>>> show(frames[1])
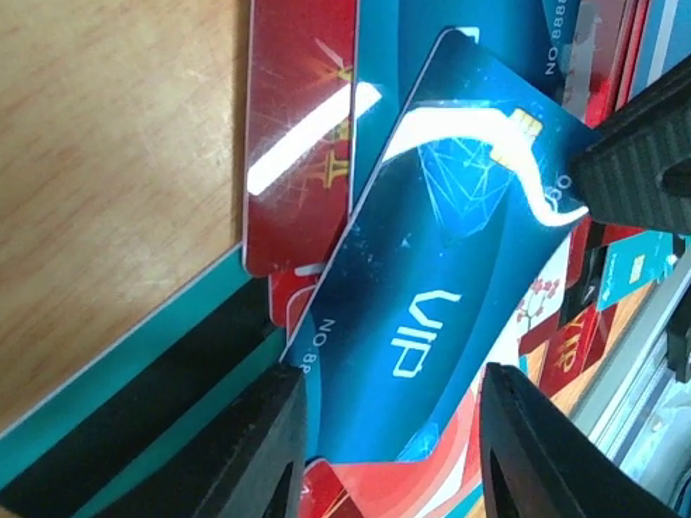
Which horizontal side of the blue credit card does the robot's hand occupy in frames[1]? left
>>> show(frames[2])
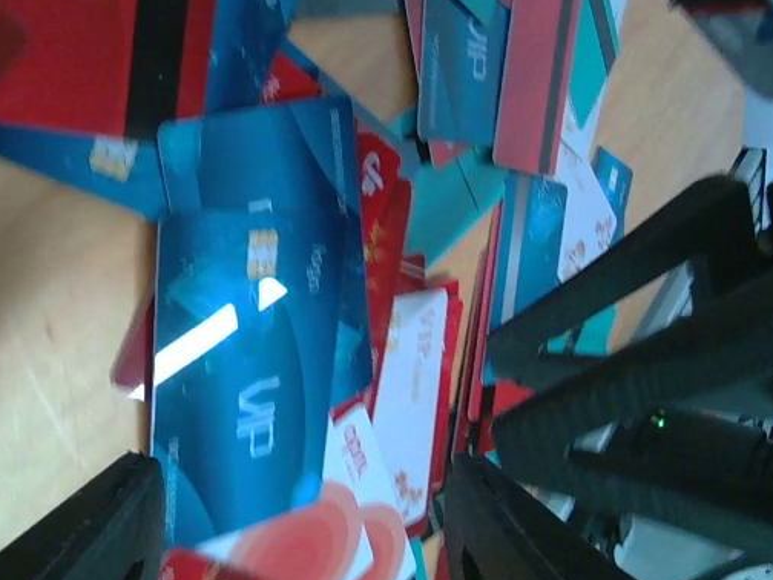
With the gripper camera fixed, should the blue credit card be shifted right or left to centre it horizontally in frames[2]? right
